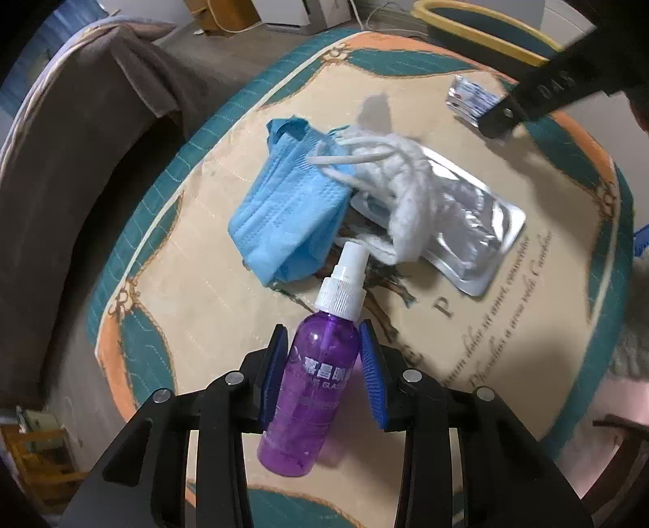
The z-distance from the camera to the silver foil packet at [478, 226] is 12 centimeters.
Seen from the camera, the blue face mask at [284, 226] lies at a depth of 12 centimeters.
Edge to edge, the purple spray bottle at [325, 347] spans 3 centimeters.
